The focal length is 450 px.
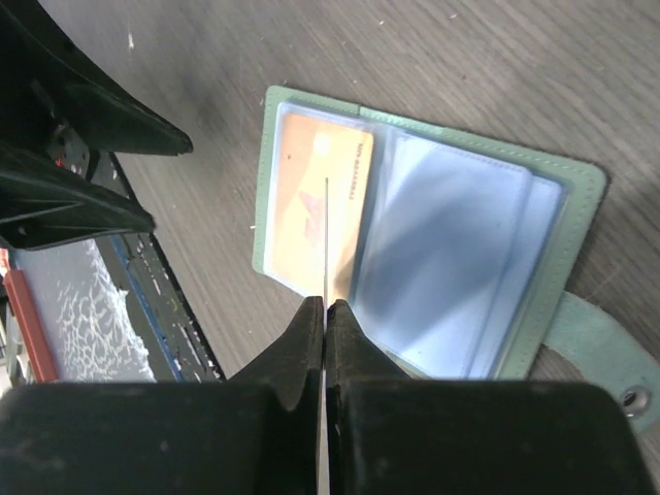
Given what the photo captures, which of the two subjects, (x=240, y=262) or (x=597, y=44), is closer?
(x=597, y=44)

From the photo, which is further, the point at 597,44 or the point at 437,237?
the point at 437,237

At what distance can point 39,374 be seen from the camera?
0.69m

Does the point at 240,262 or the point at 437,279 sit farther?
the point at 240,262

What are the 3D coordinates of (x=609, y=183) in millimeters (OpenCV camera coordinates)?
(86, -20, 135)

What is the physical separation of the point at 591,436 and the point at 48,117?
0.31m

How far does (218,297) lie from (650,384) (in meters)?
0.25

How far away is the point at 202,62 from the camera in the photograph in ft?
0.91

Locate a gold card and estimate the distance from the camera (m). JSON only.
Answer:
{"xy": [303, 217], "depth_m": 0.219}

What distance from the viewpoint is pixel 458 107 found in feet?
0.54

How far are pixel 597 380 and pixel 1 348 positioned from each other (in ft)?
13.49

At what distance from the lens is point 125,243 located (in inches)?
16.30

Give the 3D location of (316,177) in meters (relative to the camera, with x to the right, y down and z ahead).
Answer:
(-0.006, -0.032, 0.208)

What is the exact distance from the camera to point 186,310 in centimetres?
35.5

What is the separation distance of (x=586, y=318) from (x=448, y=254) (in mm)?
51

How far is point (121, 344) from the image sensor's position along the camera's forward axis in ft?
1.52

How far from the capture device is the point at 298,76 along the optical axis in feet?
0.72

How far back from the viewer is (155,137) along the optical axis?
269 mm
